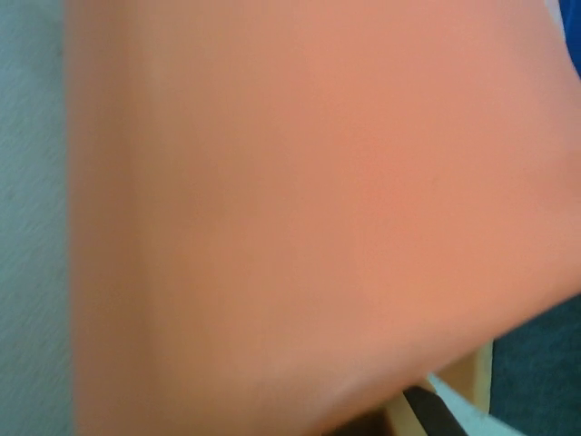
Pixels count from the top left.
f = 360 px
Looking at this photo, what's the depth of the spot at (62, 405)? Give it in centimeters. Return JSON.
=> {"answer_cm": 8.5}
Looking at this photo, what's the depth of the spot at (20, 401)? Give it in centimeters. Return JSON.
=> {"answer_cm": 8.1}
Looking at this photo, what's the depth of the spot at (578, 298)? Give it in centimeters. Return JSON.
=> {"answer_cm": 11.2}
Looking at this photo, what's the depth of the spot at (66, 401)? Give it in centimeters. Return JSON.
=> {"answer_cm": 8.5}
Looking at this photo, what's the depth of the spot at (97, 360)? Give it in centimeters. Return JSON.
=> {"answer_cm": 9.0}
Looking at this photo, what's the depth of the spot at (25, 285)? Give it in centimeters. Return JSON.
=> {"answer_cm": 8.5}
